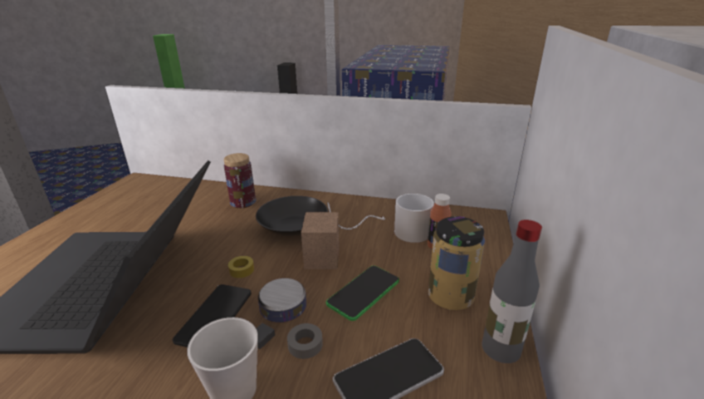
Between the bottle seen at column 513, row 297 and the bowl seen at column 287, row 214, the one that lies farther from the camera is the bowl.
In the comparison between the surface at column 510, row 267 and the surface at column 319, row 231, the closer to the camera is the surface at column 510, row 267.
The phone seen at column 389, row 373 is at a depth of 58.5 cm.
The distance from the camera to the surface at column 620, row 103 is 45.5 cm.
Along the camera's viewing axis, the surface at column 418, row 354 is 61.5 cm out.
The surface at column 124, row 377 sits 59.2 cm from the camera.
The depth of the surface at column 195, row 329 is 66.5 cm.
